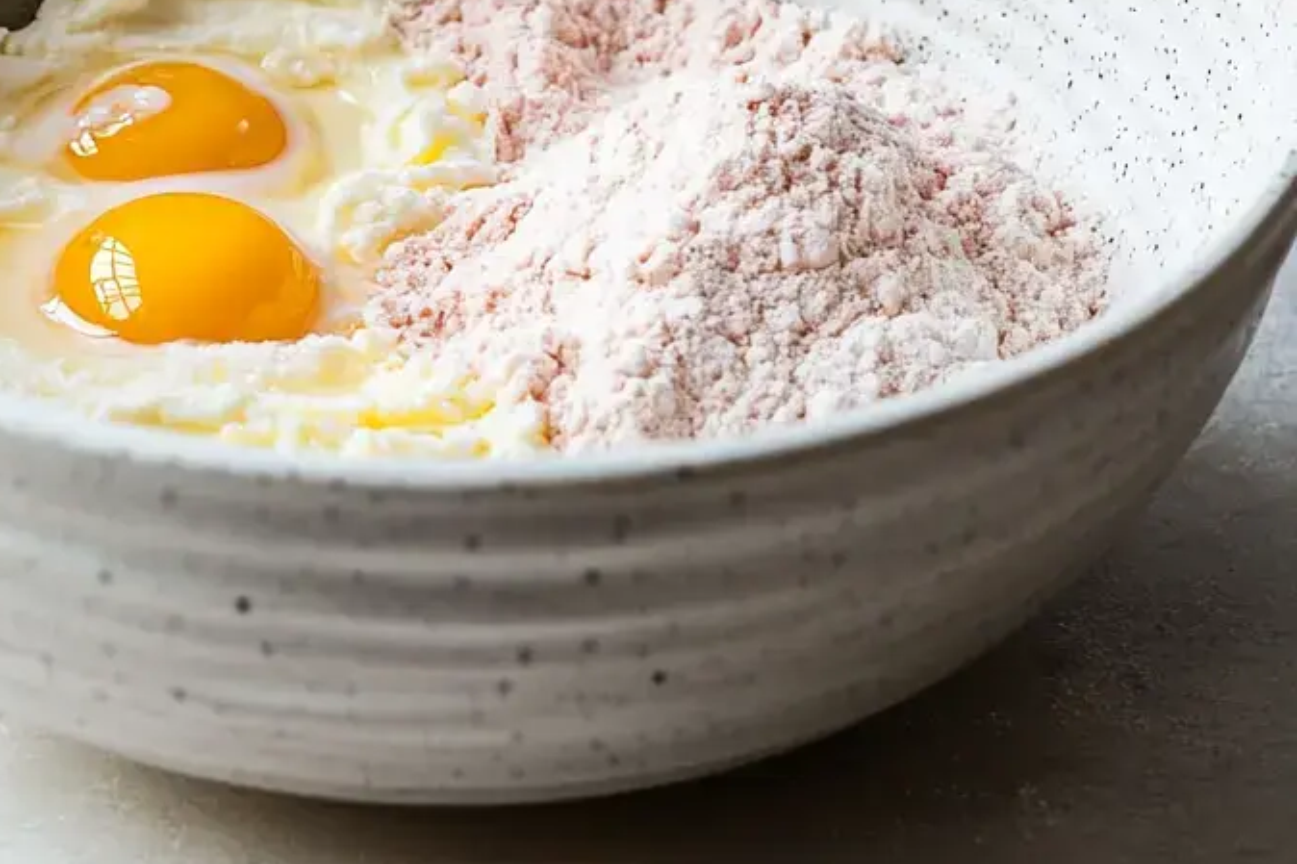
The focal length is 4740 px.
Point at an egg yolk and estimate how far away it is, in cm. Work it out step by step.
Position in the image: (187, 274)
Endpoints: (58, 262), (318, 285)
Size in the image = sqrt((318 - 58)**2 + (285 - 262)**2) = 261 px
Actual size ~ 3.4 cm
Distance = focal length * actual size / size in the image = 4740 * 3.4 / 261 = 61.7 cm
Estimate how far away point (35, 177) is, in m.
0.650
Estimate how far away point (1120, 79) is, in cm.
65.0
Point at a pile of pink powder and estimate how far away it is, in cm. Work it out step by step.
Position in the image: (718, 214)
Endpoints: (457, 201), (1103, 270)
Size in the image = sqrt((1103 - 457)**2 + (270 - 201)**2) = 650 px
Actual size ~ 8.4 cm
Distance = focal length * actual size / size in the image = 4740 * 8.4 / 650 = 61.3 cm
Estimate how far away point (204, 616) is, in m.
0.523
